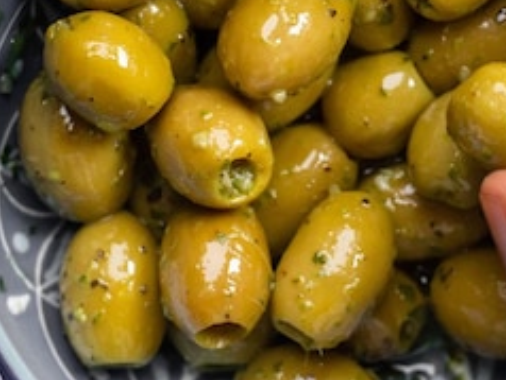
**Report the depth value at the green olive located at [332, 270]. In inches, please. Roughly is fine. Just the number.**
12

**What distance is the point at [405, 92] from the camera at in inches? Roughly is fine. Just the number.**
13

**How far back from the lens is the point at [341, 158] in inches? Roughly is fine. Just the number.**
13

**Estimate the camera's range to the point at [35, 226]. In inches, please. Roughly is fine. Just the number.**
13

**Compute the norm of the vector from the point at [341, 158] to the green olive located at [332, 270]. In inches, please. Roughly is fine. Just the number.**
1

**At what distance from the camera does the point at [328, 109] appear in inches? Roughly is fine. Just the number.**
13

